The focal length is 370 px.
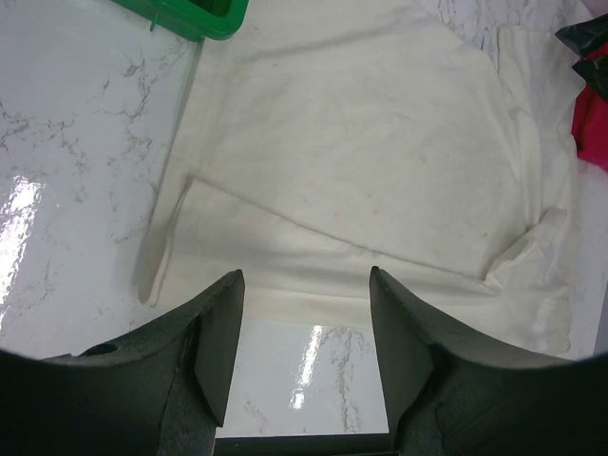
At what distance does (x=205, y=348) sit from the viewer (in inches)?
3.64

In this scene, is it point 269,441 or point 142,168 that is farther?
point 269,441

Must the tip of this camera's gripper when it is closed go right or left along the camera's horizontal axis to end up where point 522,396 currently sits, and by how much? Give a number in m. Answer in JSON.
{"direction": "right", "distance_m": 0.029}

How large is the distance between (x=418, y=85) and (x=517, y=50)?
0.212 metres

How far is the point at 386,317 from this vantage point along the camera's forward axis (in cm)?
11.6

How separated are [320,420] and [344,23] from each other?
0.407 meters

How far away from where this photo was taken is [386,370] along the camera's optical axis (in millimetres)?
115

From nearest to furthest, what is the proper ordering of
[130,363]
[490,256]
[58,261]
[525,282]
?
[130,363] < [58,261] < [490,256] < [525,282]

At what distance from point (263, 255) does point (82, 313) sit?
14.8cm

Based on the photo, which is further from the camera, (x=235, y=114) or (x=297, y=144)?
(x=297, y=144)

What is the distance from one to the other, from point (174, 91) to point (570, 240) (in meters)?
0.668

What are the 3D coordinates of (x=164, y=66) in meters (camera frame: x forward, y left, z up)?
(0.286, 0.112, 0.126)

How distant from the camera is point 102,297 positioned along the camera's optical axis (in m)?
0.275

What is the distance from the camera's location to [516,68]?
52.4 cm

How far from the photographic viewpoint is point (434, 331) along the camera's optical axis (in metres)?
0.084

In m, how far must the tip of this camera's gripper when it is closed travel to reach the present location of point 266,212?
0.196

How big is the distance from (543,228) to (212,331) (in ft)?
1.998

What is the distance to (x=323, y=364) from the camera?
38.4 cm

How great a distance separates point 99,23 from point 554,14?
2.082ft

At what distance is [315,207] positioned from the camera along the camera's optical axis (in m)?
0.365

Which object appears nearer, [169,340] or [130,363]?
[130,363]

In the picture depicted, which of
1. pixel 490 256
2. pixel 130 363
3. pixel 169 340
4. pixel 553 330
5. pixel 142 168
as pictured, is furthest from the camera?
pixel 553 330

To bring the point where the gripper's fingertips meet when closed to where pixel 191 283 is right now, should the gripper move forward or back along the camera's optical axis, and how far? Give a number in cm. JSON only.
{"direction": "forward", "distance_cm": 15.9}

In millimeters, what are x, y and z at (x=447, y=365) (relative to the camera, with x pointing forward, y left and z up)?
(64, -24, -24)

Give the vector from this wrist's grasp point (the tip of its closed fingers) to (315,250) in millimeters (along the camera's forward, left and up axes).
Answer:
(219, -8, -2)

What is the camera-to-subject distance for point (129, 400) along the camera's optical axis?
5.5 centimetres

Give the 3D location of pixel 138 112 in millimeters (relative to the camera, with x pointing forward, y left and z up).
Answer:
(279, 129, 88)
